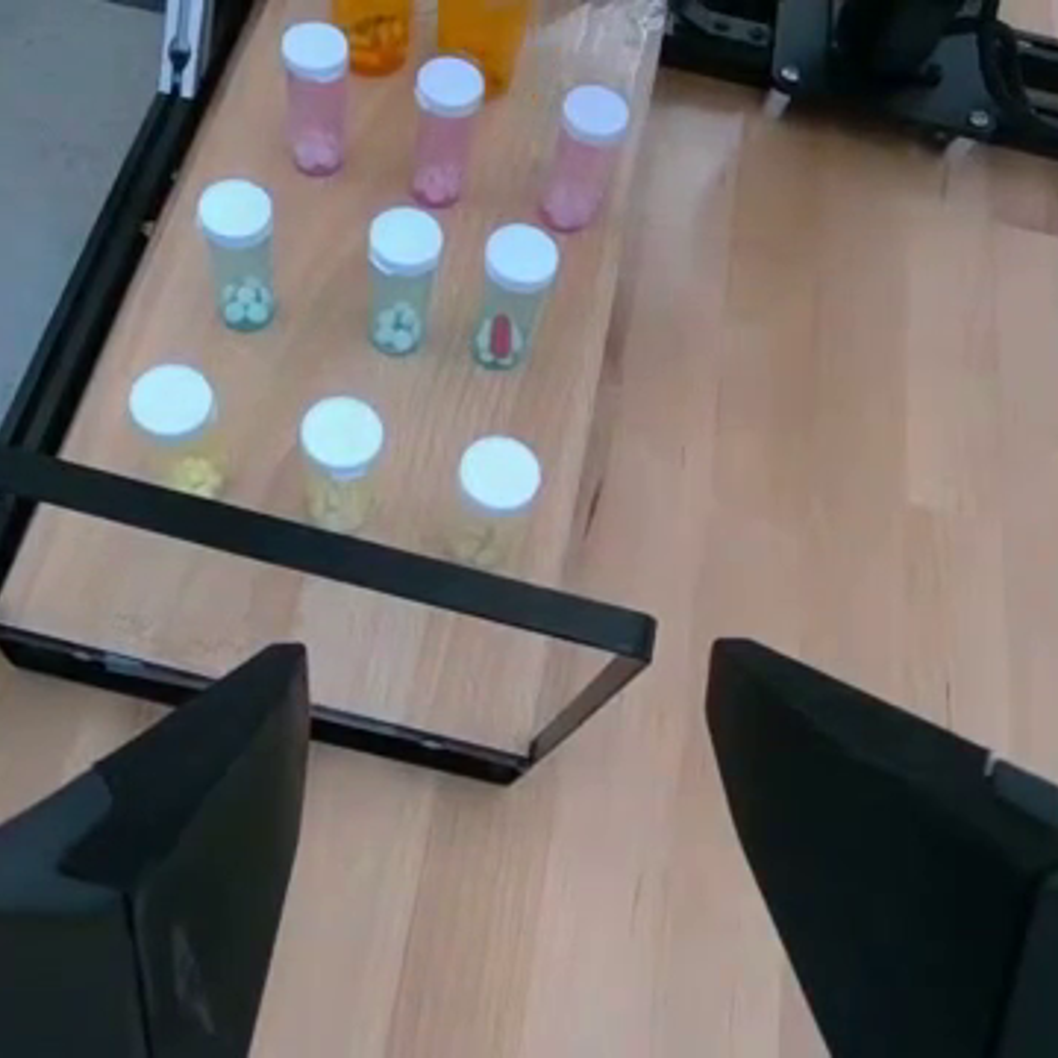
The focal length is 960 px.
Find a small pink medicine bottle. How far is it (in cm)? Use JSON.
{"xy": [592, 136], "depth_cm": 38.1}
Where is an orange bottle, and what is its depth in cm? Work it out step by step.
Location: (492, 42)
Opposite edges: (439, 48), (521, 48)
Size in pixels = 521 - 439 = 82 px
Real size ~ 3.9 cm
Distance from the camera = focal length * real size / size in pixels = 960 * 3.9 / 82 = 45.7 cm
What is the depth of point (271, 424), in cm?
38.1
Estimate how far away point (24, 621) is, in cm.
34.0
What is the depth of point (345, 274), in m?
0.414
